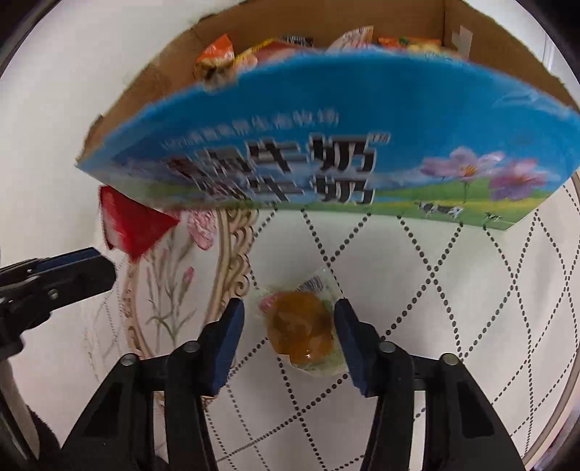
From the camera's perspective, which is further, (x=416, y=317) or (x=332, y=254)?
(x=332, y=254)

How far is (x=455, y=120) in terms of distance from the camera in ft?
0.18

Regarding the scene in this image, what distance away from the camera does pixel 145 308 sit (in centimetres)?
21.7

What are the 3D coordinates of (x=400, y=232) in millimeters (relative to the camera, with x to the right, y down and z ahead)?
(71, -8, 130)

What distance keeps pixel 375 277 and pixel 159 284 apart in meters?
0.21

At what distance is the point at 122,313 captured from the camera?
0.764 feet

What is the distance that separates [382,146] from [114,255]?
37.1 cm

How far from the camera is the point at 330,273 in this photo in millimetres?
141

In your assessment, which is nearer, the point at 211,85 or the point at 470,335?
the point at 211,85

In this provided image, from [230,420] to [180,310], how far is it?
116 millimetres

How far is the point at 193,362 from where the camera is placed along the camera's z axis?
3.07 inches

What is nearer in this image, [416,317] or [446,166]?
[446,166]

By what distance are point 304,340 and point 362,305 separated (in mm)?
41

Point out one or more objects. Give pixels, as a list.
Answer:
- clear-wrapped amber snack (301, 332)

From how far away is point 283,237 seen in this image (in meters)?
0.16

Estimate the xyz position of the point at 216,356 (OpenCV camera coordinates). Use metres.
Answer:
(-0.031, 0.048, 0.084)

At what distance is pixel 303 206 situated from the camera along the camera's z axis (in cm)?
15.4

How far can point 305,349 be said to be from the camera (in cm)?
11.7
